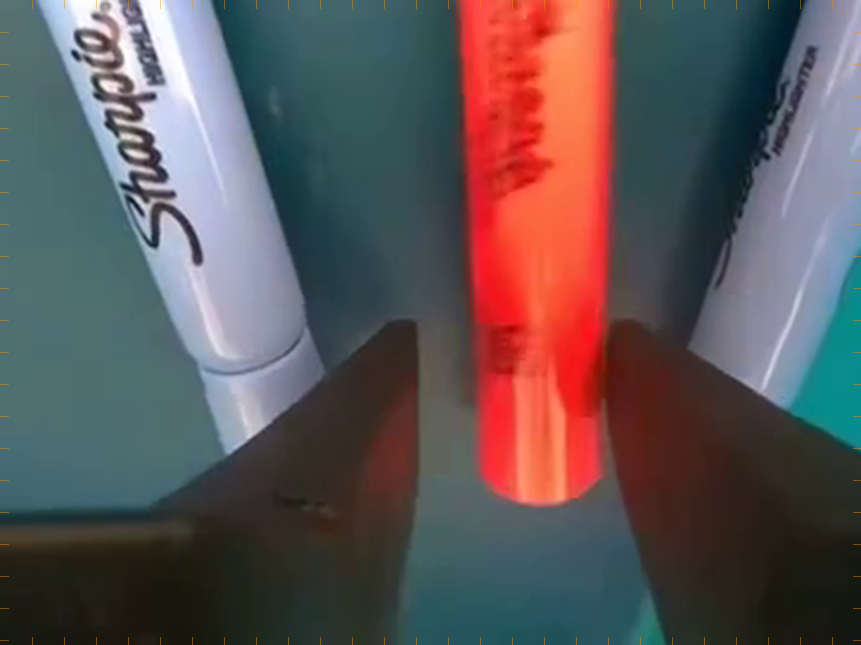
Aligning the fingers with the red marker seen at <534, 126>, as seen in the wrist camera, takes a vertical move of 0.04 m up.
